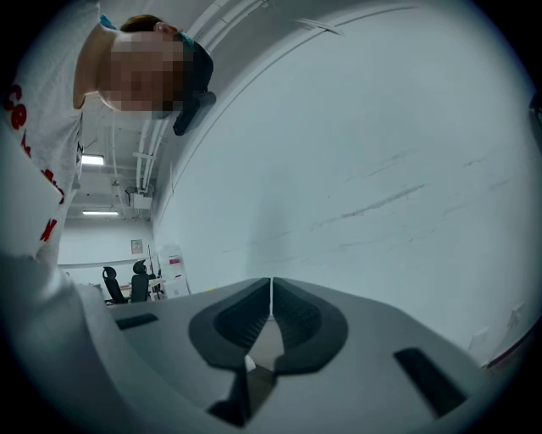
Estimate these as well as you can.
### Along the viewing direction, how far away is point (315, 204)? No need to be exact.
44 centimetres

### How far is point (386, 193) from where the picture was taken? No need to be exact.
31 centimetres

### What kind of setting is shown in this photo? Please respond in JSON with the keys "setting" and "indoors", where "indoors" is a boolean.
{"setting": "office-like room", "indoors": true}

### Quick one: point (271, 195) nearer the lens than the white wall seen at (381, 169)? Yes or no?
No

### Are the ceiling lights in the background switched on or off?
Switched on

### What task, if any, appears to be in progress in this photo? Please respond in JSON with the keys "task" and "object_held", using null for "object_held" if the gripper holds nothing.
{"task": "no clear manipulation task; a person is beside the gripper near a wall", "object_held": null}

